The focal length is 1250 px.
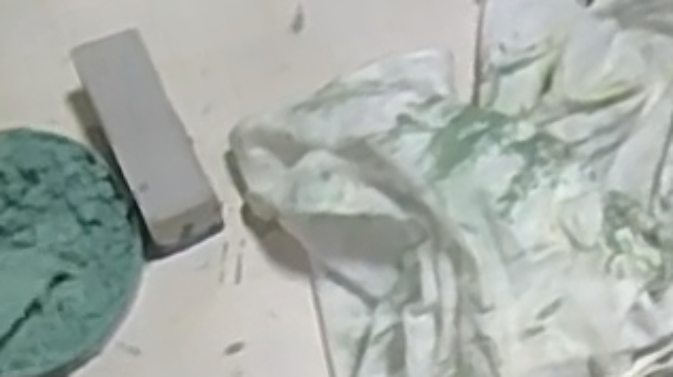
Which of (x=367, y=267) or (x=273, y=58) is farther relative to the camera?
(x=273, y=58)

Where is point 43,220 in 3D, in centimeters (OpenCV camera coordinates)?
(-9.6, 1.0, 40.9)

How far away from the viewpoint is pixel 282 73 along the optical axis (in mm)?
437

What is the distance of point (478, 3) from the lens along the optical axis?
1.455ft

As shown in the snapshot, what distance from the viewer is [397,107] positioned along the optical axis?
36.7cm

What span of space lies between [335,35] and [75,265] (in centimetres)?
12.2

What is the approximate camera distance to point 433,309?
1.172ft

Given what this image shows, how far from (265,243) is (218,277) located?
0.019 meters

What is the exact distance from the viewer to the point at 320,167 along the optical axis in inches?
15.00

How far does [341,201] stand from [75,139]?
0.112 metres

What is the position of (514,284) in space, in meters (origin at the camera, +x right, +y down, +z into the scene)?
(0.050, 0.027, 0.350)

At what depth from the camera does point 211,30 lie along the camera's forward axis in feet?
1.455

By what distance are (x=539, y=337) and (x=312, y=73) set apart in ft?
0.460

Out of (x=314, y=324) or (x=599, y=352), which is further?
(x=314, y=324)

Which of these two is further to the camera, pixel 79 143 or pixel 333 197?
pixel 79 143

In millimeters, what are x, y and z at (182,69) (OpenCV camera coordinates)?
(-54, -42, 439)

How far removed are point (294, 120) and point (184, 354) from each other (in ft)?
0.280

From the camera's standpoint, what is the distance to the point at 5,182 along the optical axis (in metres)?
0.410

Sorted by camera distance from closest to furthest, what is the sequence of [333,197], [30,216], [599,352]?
[599,352]
[333,197]
[30,216]

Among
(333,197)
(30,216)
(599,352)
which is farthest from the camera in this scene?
(30,216)

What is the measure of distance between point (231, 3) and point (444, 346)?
0.160m

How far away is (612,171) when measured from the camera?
392 millimetres

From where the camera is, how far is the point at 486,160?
35.0 centimetres
